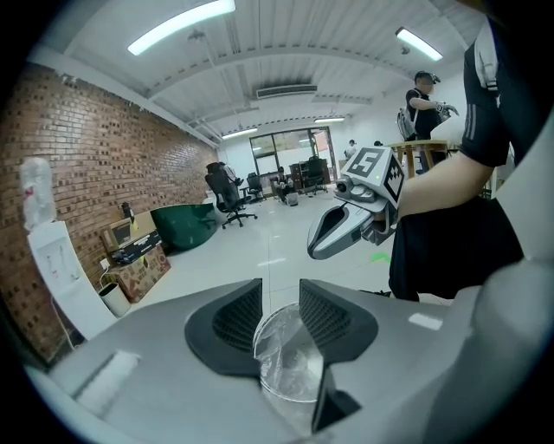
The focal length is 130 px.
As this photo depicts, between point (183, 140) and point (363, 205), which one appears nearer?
point (363, 205)

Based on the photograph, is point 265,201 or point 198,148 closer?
point 198,148

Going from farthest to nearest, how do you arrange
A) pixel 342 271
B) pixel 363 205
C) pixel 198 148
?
pixel 198 148, pixel 342 271, pixel 363 205

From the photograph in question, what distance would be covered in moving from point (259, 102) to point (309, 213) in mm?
2900

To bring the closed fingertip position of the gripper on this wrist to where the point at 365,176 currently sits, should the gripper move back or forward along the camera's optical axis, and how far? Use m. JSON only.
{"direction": "forward", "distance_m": 0.053}

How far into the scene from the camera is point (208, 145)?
369.5 centimetres

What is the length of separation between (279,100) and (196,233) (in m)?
3.44

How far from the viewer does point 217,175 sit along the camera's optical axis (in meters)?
1.91

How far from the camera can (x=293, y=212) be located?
239.5cm

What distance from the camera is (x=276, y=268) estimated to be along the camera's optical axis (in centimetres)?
95.8

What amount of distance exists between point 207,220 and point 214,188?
539 mm

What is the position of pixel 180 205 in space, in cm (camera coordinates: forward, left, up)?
(138.5, 121.7, 14.8)

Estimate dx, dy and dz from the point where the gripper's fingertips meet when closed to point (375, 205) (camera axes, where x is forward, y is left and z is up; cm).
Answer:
(4.8, -12.6, 7.0)

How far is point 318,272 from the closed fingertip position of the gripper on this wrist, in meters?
0.81

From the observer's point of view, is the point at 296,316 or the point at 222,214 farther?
the point at 222,214

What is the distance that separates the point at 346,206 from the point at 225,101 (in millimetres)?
3540

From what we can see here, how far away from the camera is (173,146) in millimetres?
2017

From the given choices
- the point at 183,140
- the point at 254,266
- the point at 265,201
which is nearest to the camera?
the point at 254,266

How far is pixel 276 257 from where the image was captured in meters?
1.11

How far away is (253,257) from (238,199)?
4.213 ft

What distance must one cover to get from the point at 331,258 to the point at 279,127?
5.01 meters

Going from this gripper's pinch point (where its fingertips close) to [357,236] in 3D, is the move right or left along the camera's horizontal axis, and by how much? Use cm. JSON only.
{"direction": "right", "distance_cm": 10.6}

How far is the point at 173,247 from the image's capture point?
5.349 ft

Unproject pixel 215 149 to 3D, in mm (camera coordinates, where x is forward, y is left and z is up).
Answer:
(4259, 2385, 2546)

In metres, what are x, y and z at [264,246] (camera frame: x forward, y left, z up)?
(1.343, 0.155, -0.301)

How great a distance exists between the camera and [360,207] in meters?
0.18

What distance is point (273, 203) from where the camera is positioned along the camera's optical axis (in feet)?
12.22
